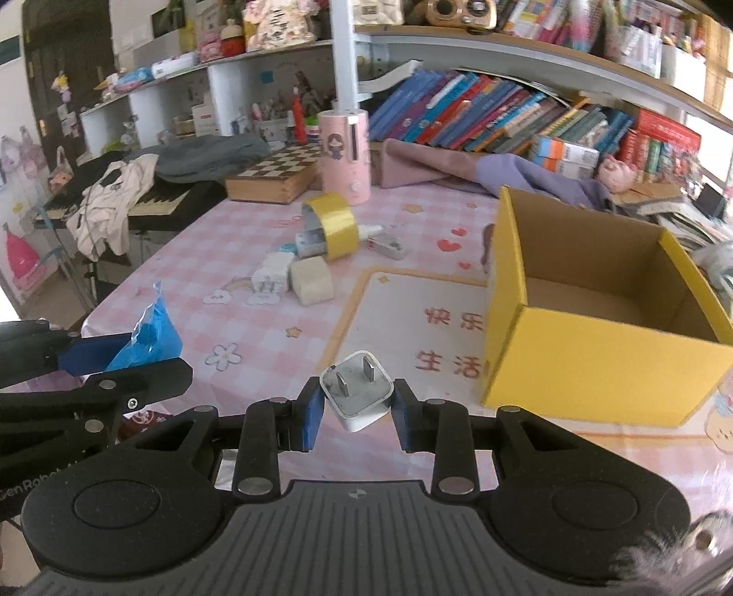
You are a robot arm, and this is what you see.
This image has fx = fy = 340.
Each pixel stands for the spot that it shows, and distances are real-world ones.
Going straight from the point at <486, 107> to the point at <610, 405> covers 0.678 m.
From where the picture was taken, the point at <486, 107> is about 0.638 m away.
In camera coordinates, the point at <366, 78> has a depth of 0.748 m.
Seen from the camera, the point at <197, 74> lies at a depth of 0.974 m.
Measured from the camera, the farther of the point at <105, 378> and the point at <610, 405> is the point at <610, 405>.
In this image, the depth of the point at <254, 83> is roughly 0.920 m.
